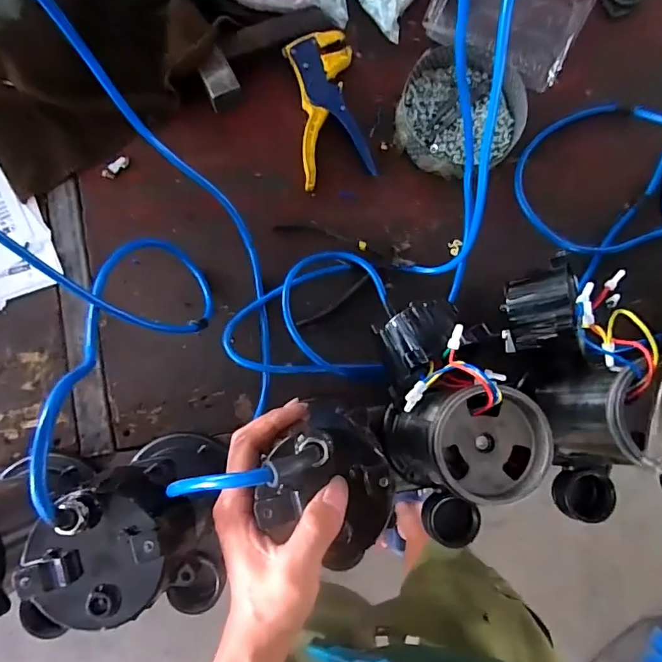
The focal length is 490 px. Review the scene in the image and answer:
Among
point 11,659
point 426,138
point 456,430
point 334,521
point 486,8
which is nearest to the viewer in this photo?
point 334,521

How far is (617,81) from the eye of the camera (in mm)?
606

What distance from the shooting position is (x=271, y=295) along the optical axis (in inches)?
21.53

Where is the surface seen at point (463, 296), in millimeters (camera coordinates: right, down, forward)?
(147, -38, 550)

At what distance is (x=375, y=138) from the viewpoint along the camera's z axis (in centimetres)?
58.9

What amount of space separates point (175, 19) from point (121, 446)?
470mm

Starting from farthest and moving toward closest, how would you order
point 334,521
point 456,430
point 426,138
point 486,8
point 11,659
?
point 11,659, point 486,8, point 426,138, point 456,430, point 334,521

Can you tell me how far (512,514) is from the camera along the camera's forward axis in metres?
1.358

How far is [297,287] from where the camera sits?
538 millimetres

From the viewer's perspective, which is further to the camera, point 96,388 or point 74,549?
point 96,388

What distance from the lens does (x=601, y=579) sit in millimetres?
1323

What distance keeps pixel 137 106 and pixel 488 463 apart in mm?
512

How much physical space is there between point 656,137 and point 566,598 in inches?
48.74

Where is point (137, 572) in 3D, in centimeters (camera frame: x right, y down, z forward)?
(-11.6, 14.5, 28.9)

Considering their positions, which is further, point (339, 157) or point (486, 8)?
point (486, 8)

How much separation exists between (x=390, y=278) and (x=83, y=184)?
0.356 metres

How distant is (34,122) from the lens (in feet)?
1.791

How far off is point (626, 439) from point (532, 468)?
0.233ft

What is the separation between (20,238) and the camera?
0.540 m

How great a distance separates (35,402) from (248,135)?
382 millimetres

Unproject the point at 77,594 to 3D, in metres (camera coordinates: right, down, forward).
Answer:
(-0.150, 0.156, 0.284)

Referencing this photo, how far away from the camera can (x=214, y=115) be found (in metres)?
0.583

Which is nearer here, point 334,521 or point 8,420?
point 334,521
